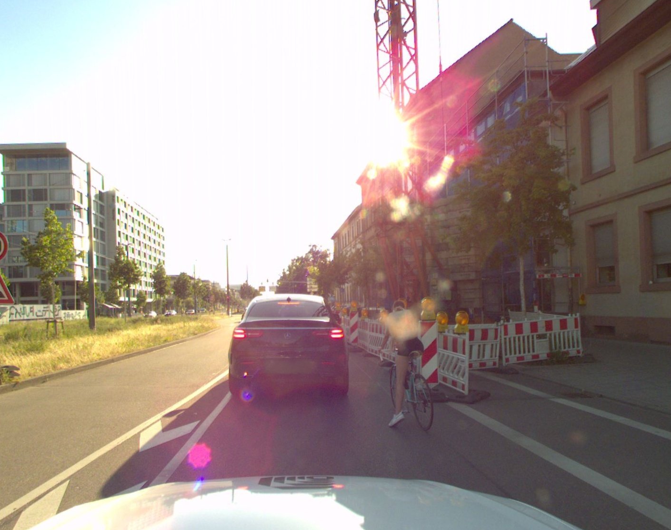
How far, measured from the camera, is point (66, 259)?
1989 cm

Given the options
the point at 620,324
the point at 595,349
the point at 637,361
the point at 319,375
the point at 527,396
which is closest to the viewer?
the point at 319,375

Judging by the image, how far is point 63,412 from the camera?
6125 millimetres

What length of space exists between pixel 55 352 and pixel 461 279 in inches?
518

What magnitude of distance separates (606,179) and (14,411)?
53.7ft

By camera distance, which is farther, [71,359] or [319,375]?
[71,359]

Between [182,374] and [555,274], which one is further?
[555,274]

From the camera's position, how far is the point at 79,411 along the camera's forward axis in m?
6.30

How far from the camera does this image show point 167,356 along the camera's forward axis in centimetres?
1333

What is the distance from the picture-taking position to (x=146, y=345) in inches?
606

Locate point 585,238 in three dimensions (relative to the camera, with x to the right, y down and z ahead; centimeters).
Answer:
(801, -78, 1610)

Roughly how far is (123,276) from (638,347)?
27577 millimetres

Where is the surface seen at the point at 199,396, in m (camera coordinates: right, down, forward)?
(-2.32, 2.19, 7.43)

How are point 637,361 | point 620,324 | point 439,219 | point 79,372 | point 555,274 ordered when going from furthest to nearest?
point 439,219, point 555,274, point 620,324, point 637,361, point 79,372

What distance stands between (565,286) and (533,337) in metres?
5.42

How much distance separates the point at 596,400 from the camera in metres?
7.46

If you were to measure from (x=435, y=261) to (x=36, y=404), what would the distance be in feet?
41.5

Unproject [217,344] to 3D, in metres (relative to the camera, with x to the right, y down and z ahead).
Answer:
(-4.83, 3.14, 17.96)

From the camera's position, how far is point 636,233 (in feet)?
45.8

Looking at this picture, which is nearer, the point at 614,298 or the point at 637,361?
the point at 637,361

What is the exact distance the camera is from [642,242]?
13.8m

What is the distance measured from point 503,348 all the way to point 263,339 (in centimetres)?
709

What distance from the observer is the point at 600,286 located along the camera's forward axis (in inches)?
604
